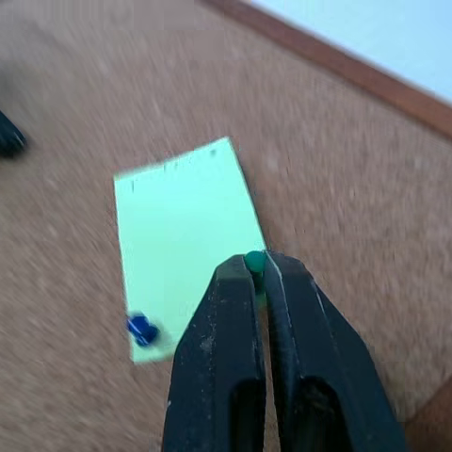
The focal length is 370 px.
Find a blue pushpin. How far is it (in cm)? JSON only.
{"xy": [141, 329], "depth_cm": 11.5}
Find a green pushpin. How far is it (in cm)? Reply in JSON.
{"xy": [253, 259], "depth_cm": 9.7}
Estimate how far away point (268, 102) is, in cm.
17.9
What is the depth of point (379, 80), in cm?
17.9
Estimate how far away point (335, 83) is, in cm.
18.2
